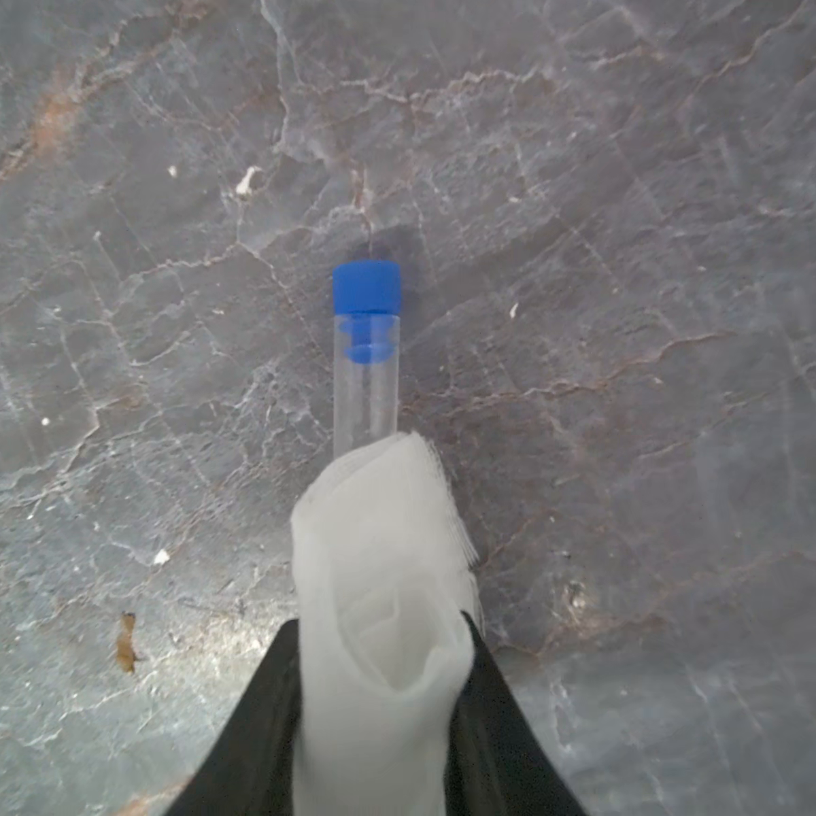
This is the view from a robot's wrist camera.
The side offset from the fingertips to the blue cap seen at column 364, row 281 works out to 0.2 centimetres to the left.
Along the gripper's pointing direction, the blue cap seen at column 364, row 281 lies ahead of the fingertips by 4.5 centimetres.
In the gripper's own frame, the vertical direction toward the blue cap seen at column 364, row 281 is up.
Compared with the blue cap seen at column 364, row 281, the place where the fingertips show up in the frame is lower.
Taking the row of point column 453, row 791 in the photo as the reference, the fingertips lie above it.
